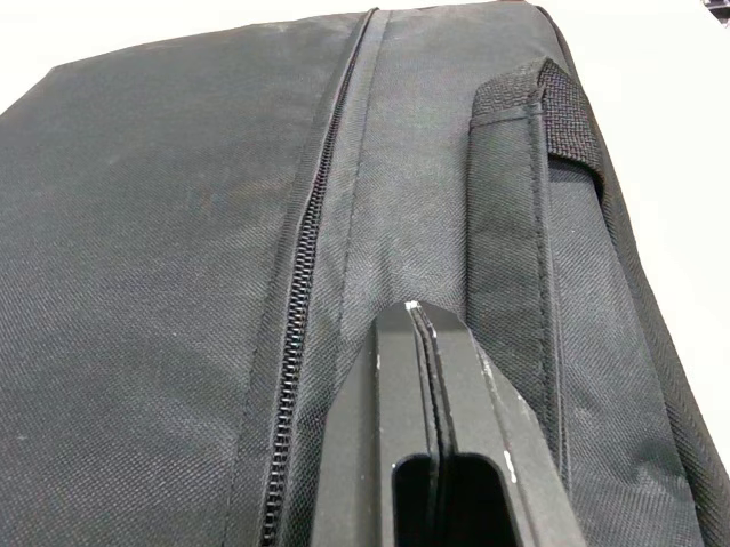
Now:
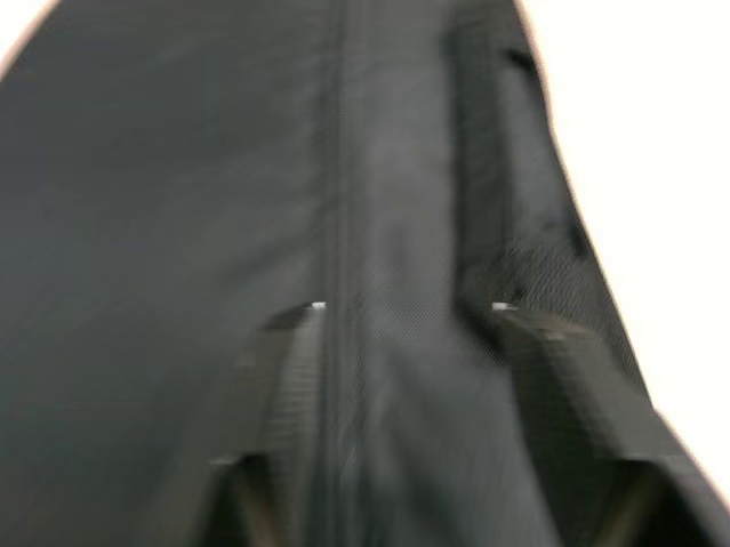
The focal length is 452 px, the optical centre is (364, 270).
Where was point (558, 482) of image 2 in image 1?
on the gripper
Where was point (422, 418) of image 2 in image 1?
out of view
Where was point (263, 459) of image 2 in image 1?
on the gripper
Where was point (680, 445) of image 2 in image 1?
on the gripper
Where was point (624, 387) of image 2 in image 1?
on the gripper
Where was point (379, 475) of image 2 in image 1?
out of view
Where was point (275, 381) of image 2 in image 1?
on the gripper
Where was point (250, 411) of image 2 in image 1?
on the gripper
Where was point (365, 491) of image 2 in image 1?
out of view
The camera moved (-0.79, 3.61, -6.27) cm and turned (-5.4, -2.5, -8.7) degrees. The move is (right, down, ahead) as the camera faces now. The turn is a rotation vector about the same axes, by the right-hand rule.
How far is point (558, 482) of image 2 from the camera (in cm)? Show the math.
Same point in image 1: it moves with the camera, so can't triangulate
Depth by eye ≈ 7.0 cm
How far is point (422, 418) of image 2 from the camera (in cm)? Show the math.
Same point in image 1: out of view, so can't triangulate
Depth by eye ≈ 11.0 cm
